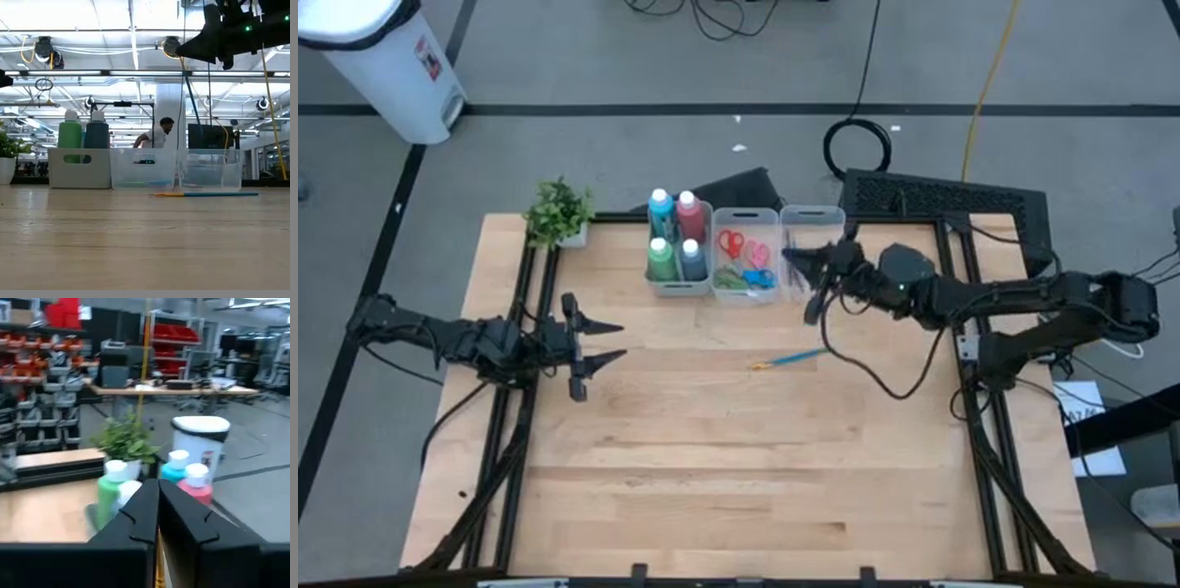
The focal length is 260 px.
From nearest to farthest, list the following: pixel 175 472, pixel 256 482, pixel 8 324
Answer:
pixel 175 472 < pixel 8 324 < pixel 256 482

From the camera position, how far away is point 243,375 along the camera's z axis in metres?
5.879

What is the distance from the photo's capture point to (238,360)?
5.728 meters

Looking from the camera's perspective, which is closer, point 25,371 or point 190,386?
point 25,371

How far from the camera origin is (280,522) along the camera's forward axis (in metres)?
1.995

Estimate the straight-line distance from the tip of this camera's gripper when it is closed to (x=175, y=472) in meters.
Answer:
0.310

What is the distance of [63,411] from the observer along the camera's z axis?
7.216ft

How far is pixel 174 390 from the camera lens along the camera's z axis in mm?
2469

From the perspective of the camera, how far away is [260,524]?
1948mm

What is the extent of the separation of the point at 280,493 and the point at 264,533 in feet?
2.201

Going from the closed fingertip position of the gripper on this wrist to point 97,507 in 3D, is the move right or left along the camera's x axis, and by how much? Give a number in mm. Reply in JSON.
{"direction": "left", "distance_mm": 74}

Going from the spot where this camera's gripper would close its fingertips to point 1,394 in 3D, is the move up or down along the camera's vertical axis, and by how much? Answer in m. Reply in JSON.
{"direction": "up", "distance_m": 0.148}

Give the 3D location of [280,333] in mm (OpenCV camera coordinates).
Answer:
(2887, -2331, 5704)

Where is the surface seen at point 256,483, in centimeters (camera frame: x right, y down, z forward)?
(105.5, 38.8, 252.9)

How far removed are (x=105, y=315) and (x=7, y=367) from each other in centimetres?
319.1

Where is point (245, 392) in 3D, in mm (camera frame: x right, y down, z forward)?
(1044, -527, 2787)

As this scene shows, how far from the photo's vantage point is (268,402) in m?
5.961

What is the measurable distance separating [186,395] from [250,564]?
8.448 feet

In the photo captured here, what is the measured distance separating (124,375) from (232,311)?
4.304m

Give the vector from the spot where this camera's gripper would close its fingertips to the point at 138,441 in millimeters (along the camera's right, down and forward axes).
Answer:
(-21, -22, 472)

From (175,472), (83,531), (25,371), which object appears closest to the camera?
(175,472)

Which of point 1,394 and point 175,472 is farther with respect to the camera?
point 1,394

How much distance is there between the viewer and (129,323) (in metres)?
4.748

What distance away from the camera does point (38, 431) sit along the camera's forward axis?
6.966 feet

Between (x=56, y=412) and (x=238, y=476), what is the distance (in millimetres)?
1835

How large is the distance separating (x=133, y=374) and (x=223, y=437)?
101.5cm
